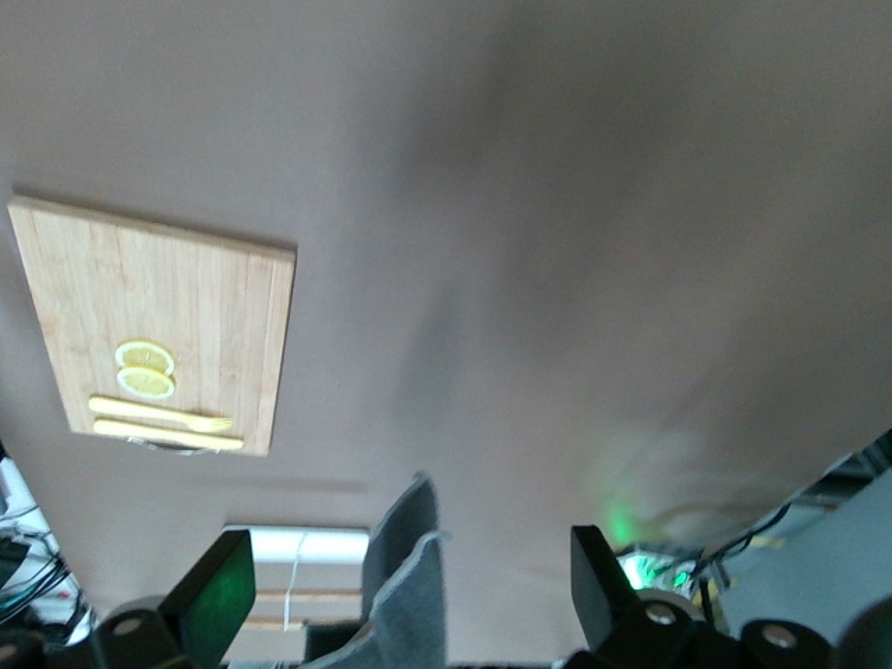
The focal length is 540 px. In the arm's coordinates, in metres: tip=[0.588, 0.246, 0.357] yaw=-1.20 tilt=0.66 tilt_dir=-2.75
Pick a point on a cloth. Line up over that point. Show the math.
Cloth: at (411, 587)
Where the gripper would land: (421, 93)
Error right in the image ≈ -0.012 m
Error up in the image ≈ -0.190 m
Image right, in the arm's axes = (cos(yaw), sin(yaw)) = (cos(-1.20), sin(-1.20)) = (0.362, -0.932)
Image up, in the arm's axes = (-sin(yaw), cos(yaw)) = (0.932, 0.362)
Move = error right * image right + error up * image up = -0.012 * (0.362, -0.932) + (-0.190) * (0.932, 0.362) = (-0.181, -0.058) m
Goal = tip + move = (0.588, 0.246) + (-0.181, -0.058) = (0.407, 0.188) m
Length of the move = sqrt((-0.181)^2 + (-0.058)^2) = 0.190 m
Lined up to begin with (within 0.02 m)? 0.190 >= 0.02, so no
